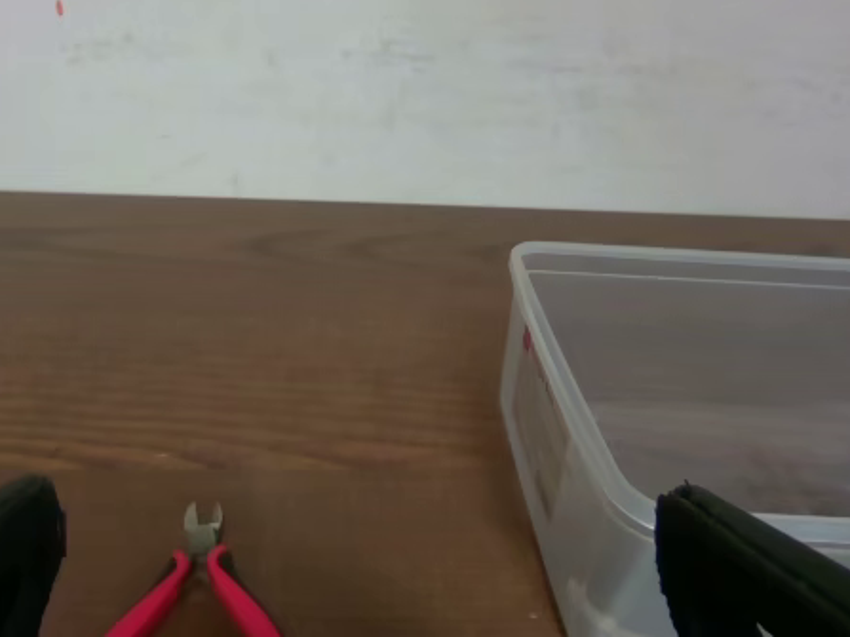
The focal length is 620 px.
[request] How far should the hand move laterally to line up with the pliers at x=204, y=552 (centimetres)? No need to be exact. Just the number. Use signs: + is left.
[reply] +7
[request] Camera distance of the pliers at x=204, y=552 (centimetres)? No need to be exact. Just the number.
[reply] 27
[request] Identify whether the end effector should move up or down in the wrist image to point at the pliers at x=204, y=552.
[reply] down
